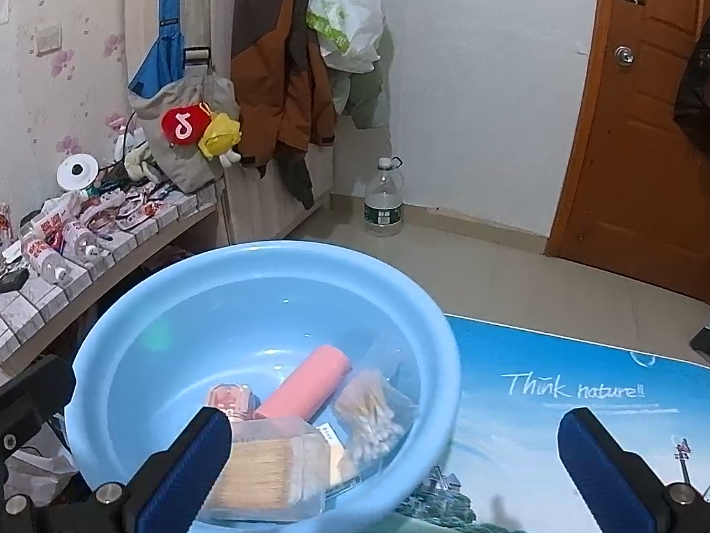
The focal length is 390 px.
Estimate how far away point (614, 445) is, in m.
0.082
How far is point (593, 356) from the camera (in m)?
0.375
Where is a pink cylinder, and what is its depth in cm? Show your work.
Position in the image: (306, 382)
Endpoints: (289, 375), (321, 406)
Span in the image = sqrt((321 - 289)^2 + (406 - 375)^2) = 45 px
True span: about 3.5 cm
Distance from the camera = focal length * true span / span in the image = 390 * 3.5 / 45 = 30.3 cm
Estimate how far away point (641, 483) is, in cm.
6.6
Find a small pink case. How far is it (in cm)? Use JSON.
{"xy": [231, 400], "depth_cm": 27.5}
